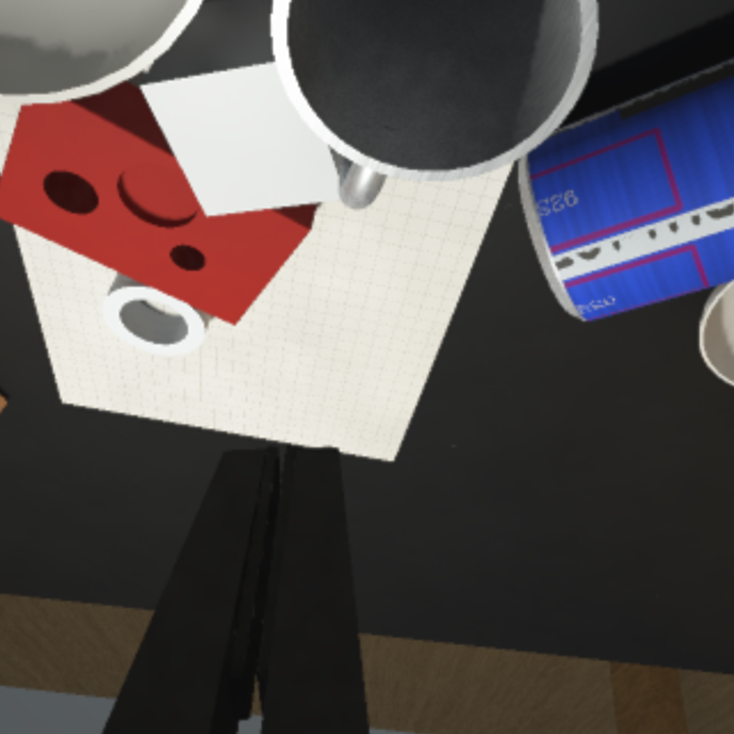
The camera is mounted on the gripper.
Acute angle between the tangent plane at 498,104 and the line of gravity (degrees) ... 0
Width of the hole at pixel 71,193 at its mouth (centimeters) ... 2.1
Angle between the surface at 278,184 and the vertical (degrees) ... 90
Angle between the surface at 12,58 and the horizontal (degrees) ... 67
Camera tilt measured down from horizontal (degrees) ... 38
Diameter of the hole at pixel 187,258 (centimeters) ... 1.5
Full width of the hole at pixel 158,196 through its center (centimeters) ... 3.0
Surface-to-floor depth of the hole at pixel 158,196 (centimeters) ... 0.5
